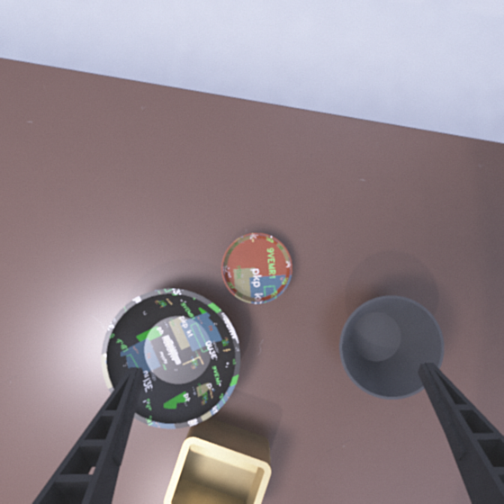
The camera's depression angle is 89 degrees.
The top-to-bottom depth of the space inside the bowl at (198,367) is 3.0 cm.
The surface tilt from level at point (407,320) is 65 degrees.
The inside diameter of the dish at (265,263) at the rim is 6.6 cm.
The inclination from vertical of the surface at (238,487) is 90 degrees.
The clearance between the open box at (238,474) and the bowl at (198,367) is 0.5 cm.
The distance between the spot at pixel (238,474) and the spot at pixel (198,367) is 11.2 cm.
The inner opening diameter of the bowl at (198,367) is 12.0 cm.
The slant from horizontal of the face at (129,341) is 46 degrees.
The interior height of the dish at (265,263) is 1.0 cm.
